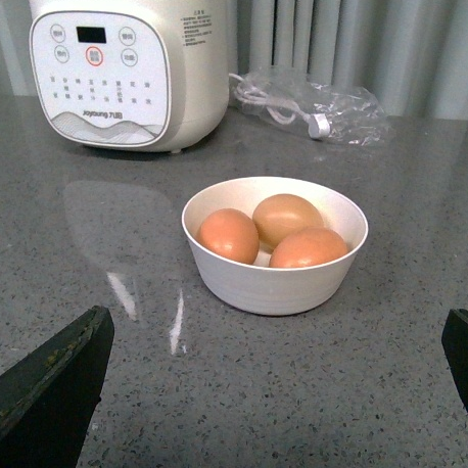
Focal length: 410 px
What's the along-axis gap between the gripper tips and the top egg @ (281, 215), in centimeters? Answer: About 17.0 centimeters
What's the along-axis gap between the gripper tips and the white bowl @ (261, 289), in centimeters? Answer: About 10.4 centimeters
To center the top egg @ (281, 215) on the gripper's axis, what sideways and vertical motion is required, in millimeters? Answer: Right: 21 millimeters and down: 62 millimeters
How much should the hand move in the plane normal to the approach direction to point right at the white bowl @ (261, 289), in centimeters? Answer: Right: 0.4 centimeters and down: 7.4 centimeters
